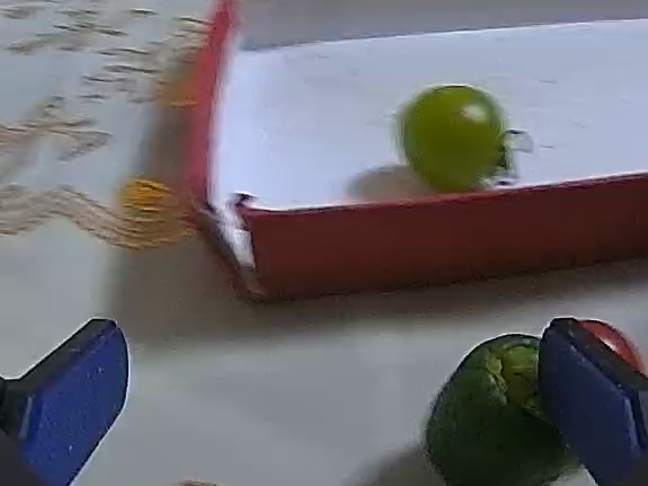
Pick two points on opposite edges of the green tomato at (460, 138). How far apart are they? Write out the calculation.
Physical size ≈ 3.3 cm
Edge pixels: (400, 138), (505, 138)
Apparent size = 505 − 400 = 105 px
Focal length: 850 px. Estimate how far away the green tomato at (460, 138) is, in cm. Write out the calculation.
Distance = focal length × physical size / apparent size = 850 × 3.3 / 105 = 26.7 cm
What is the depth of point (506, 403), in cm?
14.4
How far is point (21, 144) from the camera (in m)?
0.32
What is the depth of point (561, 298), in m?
0.22
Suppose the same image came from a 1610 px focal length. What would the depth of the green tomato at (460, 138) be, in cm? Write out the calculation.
Distance = focal length × physical size / apparent size = 1610 × 3.3 / 105 = 50.6 cm
